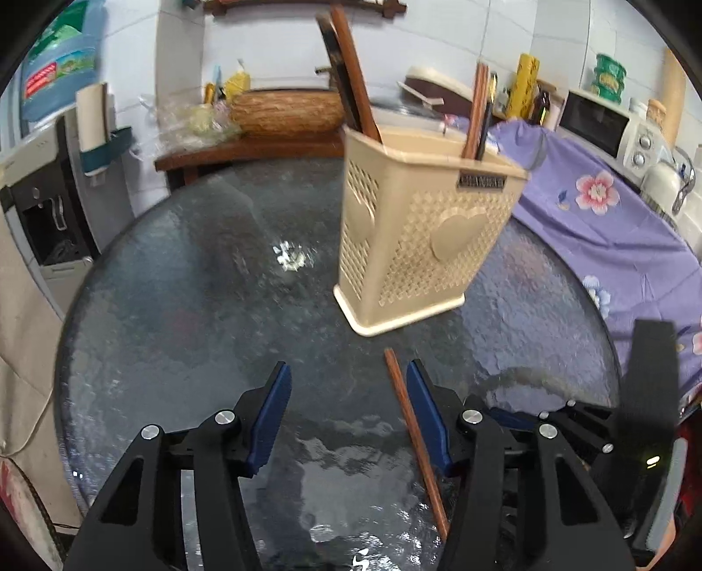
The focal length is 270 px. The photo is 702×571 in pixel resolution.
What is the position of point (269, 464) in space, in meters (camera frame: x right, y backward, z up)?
(-0.055, -0.151, -0.114)

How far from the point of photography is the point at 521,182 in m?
0.169

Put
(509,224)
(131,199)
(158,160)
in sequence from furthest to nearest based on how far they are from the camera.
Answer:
(131,199)
(158,160)
(509,224)

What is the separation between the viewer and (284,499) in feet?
0.443

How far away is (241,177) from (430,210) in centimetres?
43.3

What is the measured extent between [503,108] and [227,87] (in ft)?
4.001

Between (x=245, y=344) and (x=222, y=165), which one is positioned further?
(x=222, y=165)

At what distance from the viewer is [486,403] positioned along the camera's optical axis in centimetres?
19.8

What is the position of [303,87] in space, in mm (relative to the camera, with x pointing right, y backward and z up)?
(-177, -783, 784)

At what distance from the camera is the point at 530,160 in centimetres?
71.7

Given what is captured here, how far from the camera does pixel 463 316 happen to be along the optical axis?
267 millimetres

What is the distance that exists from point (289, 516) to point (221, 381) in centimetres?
11.5

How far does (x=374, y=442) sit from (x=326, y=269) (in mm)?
186

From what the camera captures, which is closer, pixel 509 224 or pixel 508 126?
pixel 509 224

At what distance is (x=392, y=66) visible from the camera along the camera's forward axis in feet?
2.658

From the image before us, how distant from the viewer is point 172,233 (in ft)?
1.024

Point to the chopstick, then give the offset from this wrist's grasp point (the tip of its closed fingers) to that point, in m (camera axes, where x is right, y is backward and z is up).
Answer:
[415,444], offset (0.048, -0.042, -0.074)

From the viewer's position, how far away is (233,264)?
0.927 feet
